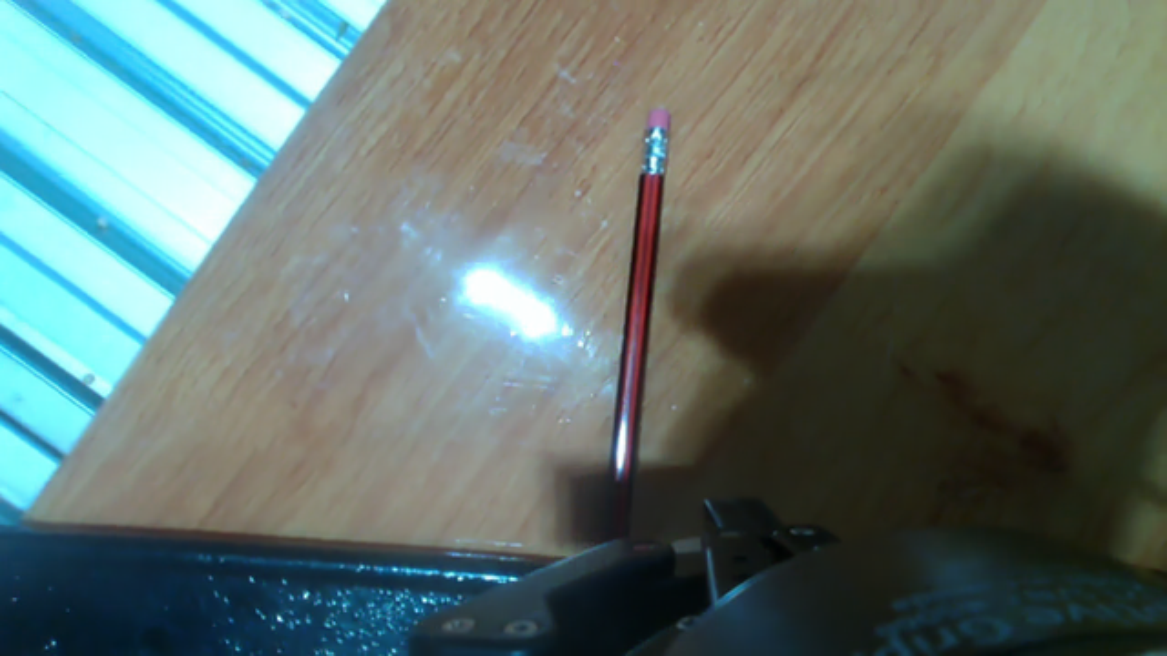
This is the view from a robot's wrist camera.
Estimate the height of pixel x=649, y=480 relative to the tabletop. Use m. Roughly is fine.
0.00 meters

